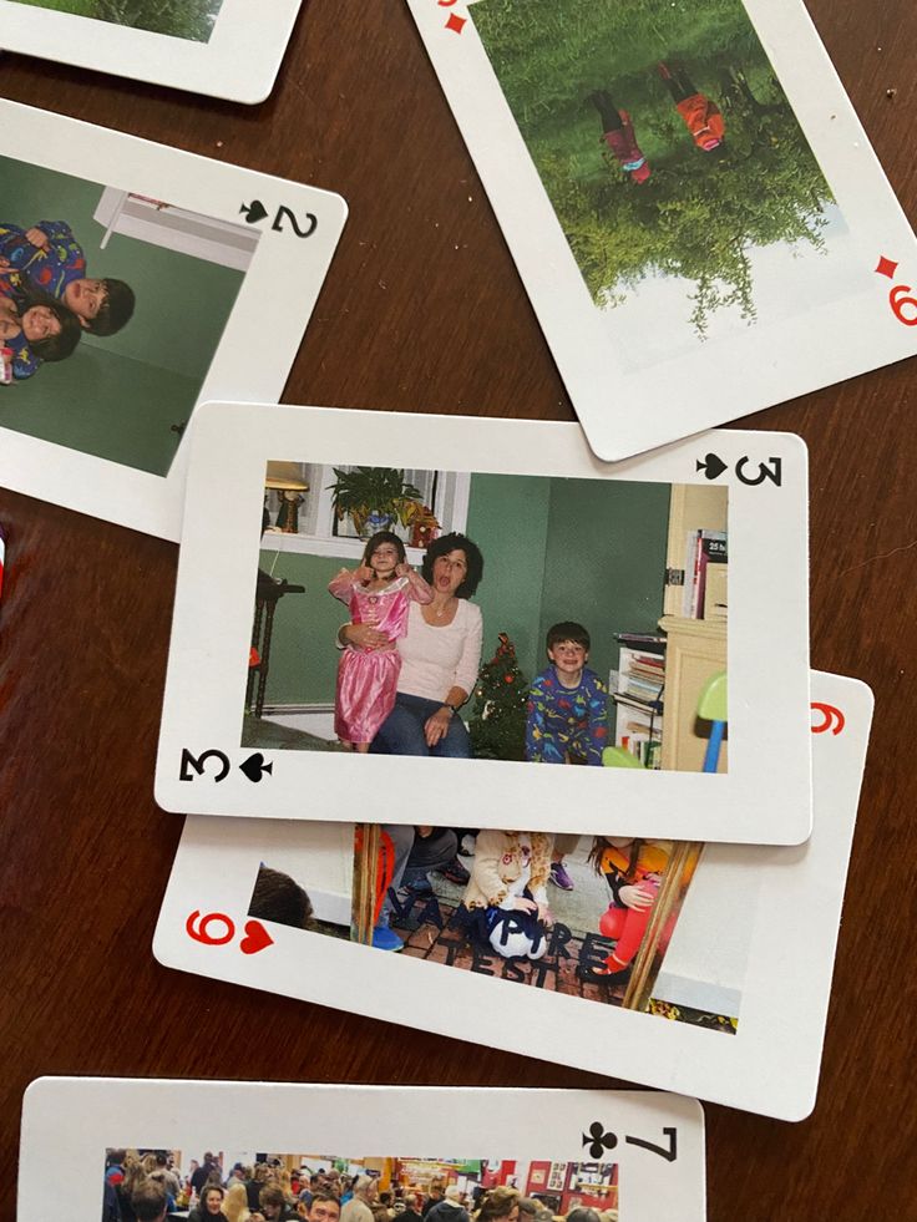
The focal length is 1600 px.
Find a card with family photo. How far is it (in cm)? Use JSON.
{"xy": [547, 932], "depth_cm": 21.4}
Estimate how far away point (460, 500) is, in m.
0.22
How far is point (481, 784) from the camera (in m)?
0.21
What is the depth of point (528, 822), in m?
0.21
